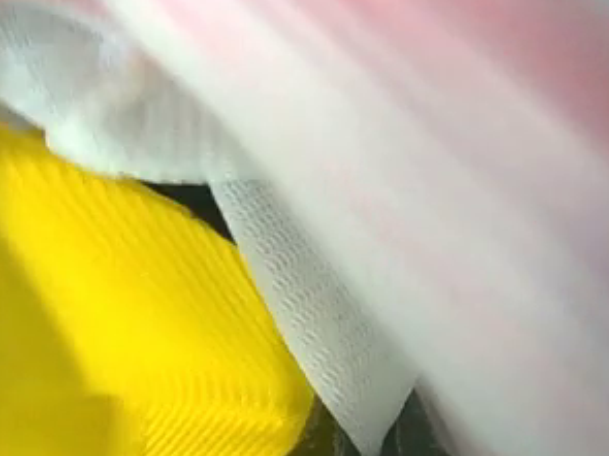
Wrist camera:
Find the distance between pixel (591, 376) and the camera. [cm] ~14.8 cm
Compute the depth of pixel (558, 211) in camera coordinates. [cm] ~15.1 cm
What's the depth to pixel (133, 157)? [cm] ~15.3 cm
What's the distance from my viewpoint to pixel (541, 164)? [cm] ~15.1 cm
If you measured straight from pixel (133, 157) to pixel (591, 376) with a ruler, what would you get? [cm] ~9.5 cm
